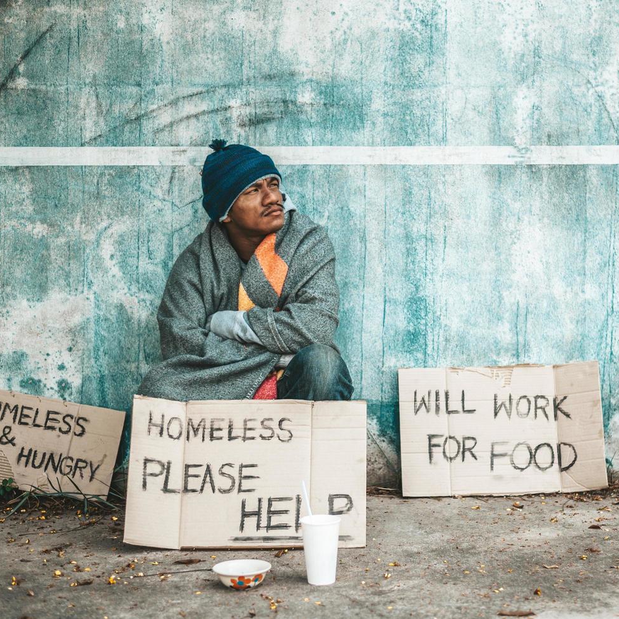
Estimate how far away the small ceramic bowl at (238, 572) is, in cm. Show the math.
Opposite edges: (211, 569), (270, 569)
True size ≈ 16.3 cm
Apparent size = 270 − 211 = 59 px
Focal length ≈ 810 px
Depth = focal length × true size ÷ apparent size = 810 × 16.3 ÷ 59 = 223.8 cm
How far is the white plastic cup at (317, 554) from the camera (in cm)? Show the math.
Opposite edges: (320, 514), (320, 585)
True size ≈ 19.8 cm
Apparent size = 585 − 514 = 71 px
Depth = focal length × true size ÷ apparent size = 810 × 19.8 ÷ 71 = 225.9 cm
